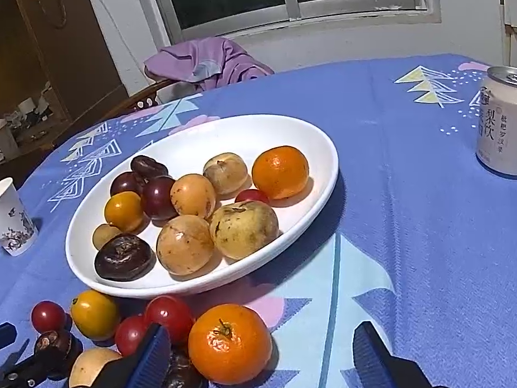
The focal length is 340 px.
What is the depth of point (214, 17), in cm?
127.2
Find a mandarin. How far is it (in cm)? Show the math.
Position in the image: (229, 342)
Edges: (203, 313), (256, 377)
Size in the image = √((256 − 203)² + (377 − 313)²) = 83 px
Actual size ≈ 4.4 cm
Distance from the camera = focal length × actual size ÷ size in the image = 340 × 4.4 ÷ 83 = 18.0 cm
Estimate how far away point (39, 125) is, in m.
1.21
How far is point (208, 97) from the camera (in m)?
0.55
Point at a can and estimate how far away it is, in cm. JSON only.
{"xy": [510, 121], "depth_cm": 21.7}
